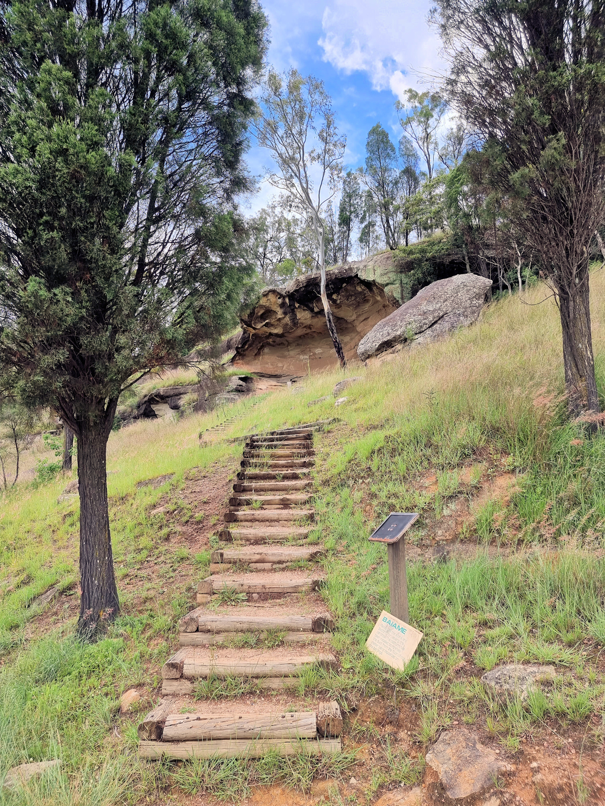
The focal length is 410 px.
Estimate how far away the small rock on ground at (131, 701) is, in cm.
332.0
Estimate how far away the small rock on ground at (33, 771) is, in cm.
257.4
